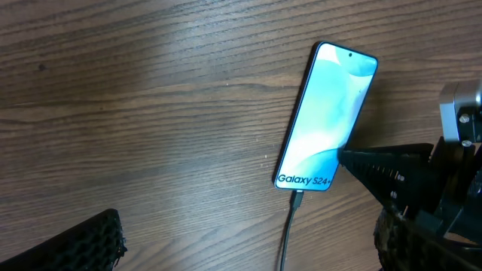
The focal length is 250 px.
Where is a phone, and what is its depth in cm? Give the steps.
Location: (340, 68)
Opposite edges: (301, 189), (348, 48)
Size in pixels = √((348 - 301)² + (189 - 48)²) = 149 px
Actual size ≈ 15.5 cm
Depth = focal length · actual size / size in pixels = 250 · 15.5 / 149 = 26.0 cm
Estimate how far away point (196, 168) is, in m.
0.243
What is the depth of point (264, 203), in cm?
28.4
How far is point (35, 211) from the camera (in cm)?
21.4
